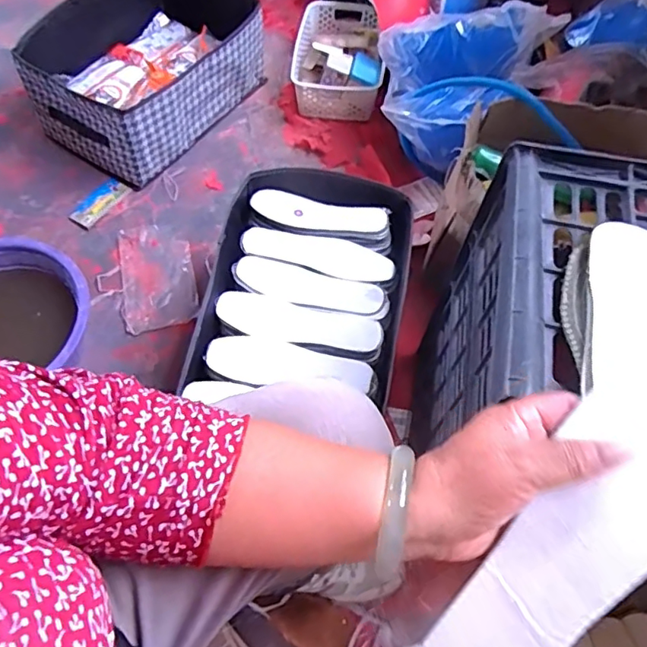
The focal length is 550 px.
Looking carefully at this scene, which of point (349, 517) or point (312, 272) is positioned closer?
point (349, 517)

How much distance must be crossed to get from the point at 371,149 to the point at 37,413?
0.968 metres

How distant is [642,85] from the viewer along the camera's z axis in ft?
3.490

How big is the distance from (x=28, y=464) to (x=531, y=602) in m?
0.271

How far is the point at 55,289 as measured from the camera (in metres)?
1.020

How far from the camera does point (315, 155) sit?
3.788ft

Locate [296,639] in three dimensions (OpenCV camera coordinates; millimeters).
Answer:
(-37, 418, 724)

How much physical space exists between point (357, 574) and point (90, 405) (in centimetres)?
52.3

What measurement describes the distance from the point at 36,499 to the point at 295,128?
1068mm

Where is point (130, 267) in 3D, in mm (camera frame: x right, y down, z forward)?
(-359, -103, 1003)

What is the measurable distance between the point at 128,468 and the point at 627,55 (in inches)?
46.09

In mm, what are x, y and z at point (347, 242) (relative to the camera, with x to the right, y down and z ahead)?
(38, -130, 880)

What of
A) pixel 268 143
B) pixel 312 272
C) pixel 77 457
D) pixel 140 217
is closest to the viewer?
pixel 77 457

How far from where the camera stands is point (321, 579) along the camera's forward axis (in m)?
0.707

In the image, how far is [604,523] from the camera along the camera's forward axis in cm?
29.4

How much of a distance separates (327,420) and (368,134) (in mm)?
910

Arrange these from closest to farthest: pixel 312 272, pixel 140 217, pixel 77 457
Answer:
pixel 77 457
pixel 312 272
pixel 140 217

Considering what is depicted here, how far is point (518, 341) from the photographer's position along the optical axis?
0.423 metres

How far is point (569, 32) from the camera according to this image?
3.611 feet

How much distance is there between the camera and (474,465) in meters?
0.297

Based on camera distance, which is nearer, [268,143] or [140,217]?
[140,217]

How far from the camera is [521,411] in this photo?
0.324 metres

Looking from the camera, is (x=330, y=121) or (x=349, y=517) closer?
(x=349, y=517)
